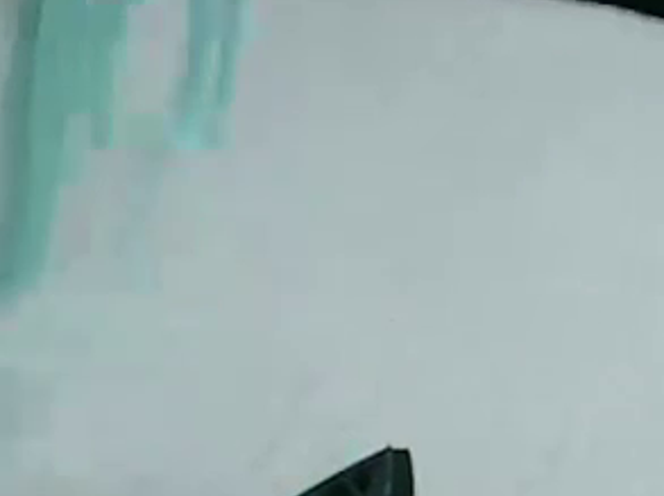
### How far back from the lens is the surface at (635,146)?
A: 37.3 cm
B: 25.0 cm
A: 37.3 cm

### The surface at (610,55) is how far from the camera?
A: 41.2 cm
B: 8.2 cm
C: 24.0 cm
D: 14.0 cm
A: 41.2 cm

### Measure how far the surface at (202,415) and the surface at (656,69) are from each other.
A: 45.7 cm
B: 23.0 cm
B: 23.0 cm

